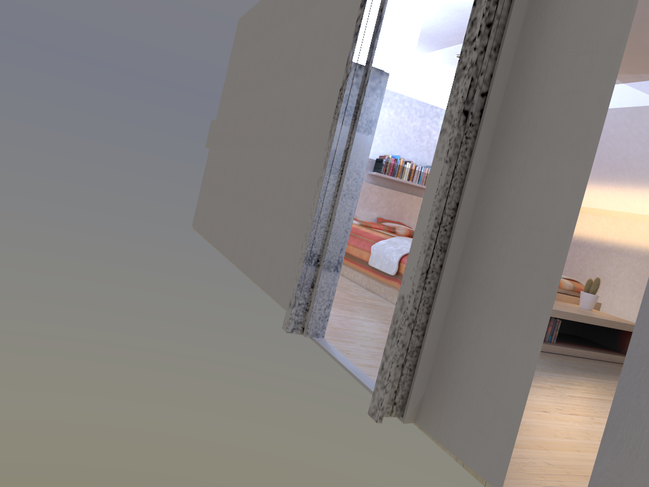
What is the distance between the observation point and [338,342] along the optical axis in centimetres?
273

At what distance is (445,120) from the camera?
1.80m

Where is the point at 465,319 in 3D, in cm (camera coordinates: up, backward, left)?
(-24, -179, -45)

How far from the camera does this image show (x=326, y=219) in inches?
106

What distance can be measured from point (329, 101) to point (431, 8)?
1.92 metres

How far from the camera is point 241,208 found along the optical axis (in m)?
4.62

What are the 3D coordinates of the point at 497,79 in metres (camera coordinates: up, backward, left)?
(0.53, -1.82, -0.56)

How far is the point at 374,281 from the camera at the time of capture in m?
4.72

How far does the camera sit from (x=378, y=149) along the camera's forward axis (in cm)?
722

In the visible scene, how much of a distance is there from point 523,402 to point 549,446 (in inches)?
24.3

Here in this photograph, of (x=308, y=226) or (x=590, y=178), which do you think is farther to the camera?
(x=590, y=178)

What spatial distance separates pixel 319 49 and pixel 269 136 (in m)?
0.88

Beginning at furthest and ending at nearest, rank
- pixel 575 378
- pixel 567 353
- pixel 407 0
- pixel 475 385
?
pixel 567 353 → pixel 575 378 → pixel 407 0 → pixel 475 385

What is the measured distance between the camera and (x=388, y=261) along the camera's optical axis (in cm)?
443

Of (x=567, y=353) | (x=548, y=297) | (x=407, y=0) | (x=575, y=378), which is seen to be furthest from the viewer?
(x=567, y=353)

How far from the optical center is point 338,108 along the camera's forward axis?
2651 mm

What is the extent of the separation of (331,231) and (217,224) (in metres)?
2.83

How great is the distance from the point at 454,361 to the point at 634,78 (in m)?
4.46

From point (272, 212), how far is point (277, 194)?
0.13 m

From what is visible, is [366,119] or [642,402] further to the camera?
[366,119]

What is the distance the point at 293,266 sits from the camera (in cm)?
328

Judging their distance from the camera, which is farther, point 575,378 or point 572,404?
point 575,378

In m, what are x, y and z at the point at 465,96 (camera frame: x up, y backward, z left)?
(0.46, -1.75, -0.44)
